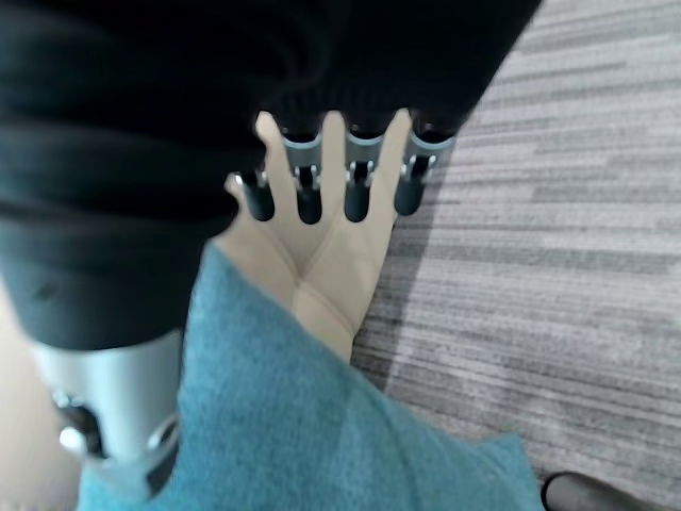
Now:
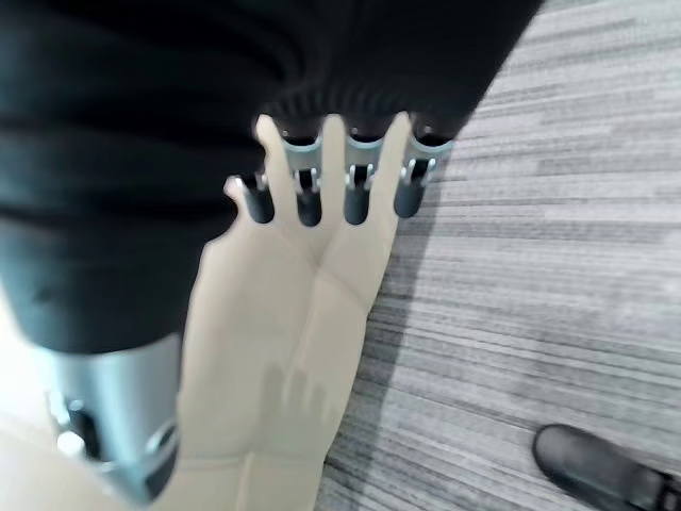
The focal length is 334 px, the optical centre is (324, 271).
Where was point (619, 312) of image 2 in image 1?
[629, 346]
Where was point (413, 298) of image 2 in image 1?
[404, 323]
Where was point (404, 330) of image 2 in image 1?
[394, 358]
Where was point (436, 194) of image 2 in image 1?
[429, 216]
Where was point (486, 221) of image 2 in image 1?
[482, 246]
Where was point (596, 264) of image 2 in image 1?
[600, 294]
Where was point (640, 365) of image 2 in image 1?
[654, 405]
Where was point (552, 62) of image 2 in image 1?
[544, 97]
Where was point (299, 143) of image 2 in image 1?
on the gripper
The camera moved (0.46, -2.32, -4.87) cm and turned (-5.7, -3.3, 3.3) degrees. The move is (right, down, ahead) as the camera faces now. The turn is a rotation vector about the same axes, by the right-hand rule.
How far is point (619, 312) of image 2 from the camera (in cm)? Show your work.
In image 1: (629, 346)
Lens distortion: small
Without the rotation = (629, 346) rotated by (5.7, 3.3, -3.3) degrees = (664, 296)
Shift in x = 664 - 619 = 45 px
Pixels from centre = 664 - 324 = 340 px
Depth = (focal length · move right - pixels from centre · move ahead) / shift = (334 · 0.46 - 340 · (-4.87)) / 45 = (153.64 - (-1655.8)) / 45 = 1809.44 / 45 = 40.2 cm
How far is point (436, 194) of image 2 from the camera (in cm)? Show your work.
In image 1: (429, 216)
Lens distortion: small
Without the rotation = (429, 216) rotated by (5.7, 3.3, -3.3) degrees = (449, 173)
Shift in y = 173 - 194 = -21 px
Pixels from centre = 173 - 271 = -98 px
Depth = (focal length · move down - pixels from centre · move ahead) / shift = (334 · (-2.32) - (-98) · (-4.87)) / (-21) = (-774.88 - 477.26) / (-21) = -1252.14 / (-21) = 59.6 cm
